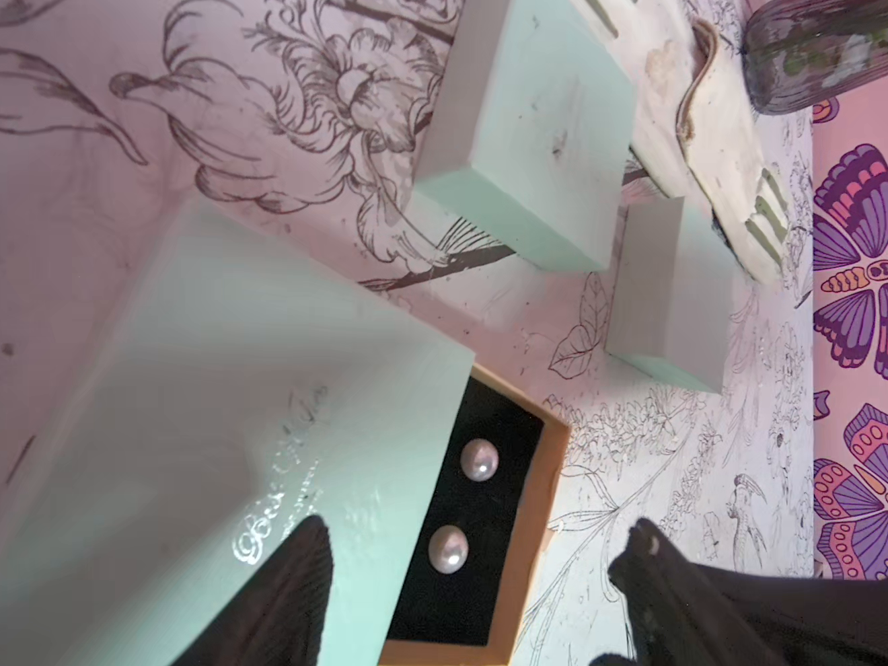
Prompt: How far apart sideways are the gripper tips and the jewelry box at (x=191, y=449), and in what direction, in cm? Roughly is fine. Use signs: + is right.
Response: -6

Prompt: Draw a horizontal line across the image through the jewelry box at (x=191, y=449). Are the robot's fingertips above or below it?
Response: below

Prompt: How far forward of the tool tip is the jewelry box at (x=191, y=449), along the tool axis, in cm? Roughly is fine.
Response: 1

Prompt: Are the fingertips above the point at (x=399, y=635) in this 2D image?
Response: yes

